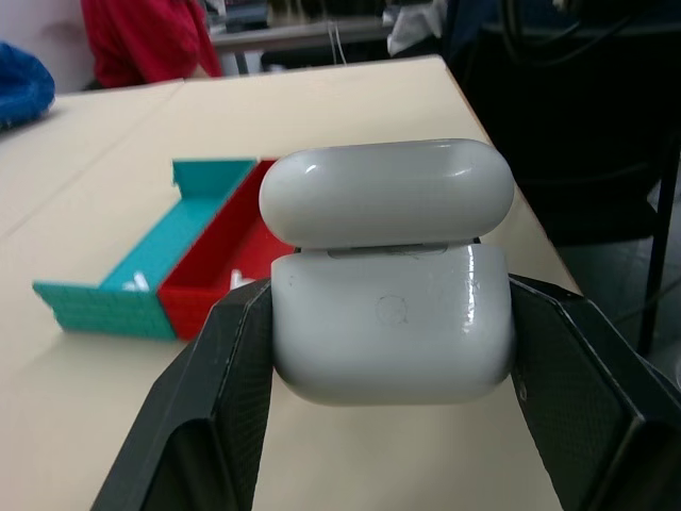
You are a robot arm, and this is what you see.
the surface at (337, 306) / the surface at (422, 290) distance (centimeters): 2
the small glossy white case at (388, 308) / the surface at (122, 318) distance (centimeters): 19
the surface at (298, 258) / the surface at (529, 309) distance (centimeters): 5
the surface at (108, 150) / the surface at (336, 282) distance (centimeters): 54
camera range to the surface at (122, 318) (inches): 9
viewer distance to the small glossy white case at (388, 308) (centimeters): 8
